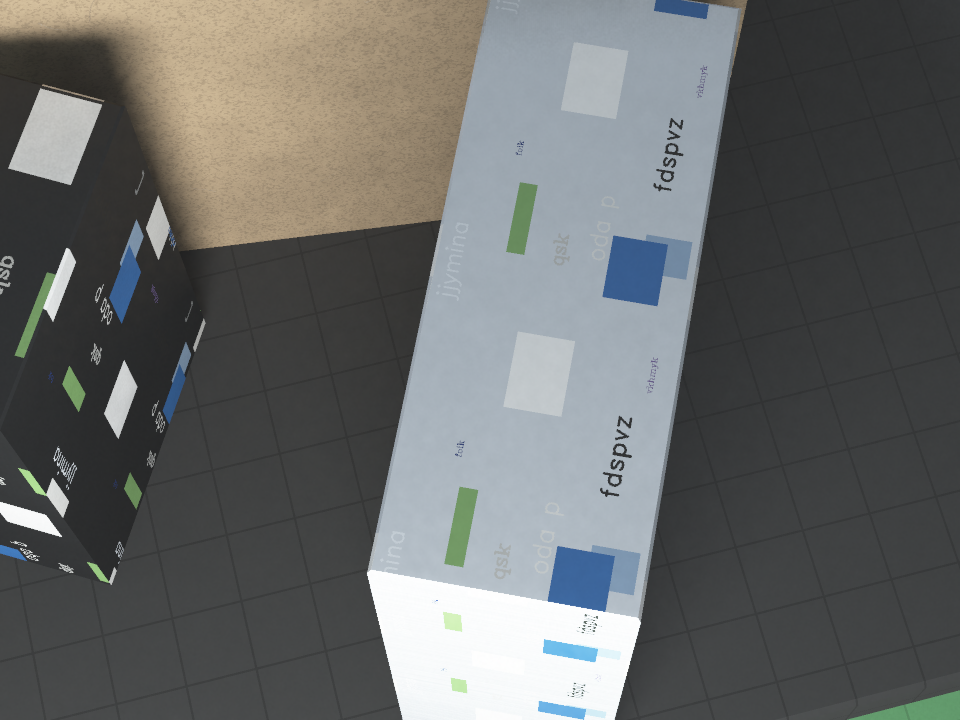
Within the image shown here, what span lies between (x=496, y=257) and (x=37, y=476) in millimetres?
158

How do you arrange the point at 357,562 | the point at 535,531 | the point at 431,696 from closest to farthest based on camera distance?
the point at 535,531
the point at 431,696
the point at 357,562

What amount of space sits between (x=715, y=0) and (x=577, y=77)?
0.11 meters

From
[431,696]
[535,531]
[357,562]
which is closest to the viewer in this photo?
[535,531]

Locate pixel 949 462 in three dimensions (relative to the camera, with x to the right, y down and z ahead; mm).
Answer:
(160, 35, 722)

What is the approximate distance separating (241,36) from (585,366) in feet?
0.55

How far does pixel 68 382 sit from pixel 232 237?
0.16m

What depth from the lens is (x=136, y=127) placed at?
65.8 centimetres

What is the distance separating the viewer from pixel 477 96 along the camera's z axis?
21.14 inches

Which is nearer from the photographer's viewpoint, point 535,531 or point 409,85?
point 535,531

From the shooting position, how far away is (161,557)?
0.71 metres

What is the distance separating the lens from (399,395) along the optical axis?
2.401 ft

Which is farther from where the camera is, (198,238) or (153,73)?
(198,238)

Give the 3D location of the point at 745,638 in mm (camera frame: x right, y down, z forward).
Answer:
(88, 92, 702)

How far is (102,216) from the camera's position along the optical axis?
590mm

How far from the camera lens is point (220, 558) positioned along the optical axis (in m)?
0.71

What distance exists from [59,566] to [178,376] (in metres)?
0.07

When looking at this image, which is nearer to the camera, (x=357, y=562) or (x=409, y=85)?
(x=409, y=85)

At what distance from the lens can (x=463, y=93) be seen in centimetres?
66.5

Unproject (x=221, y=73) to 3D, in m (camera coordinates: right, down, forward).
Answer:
(-0.077, -0.085, 0.633)

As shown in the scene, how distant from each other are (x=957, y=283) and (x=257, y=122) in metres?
0.25

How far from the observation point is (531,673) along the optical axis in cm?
56.8

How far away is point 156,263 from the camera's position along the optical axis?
2.158ft
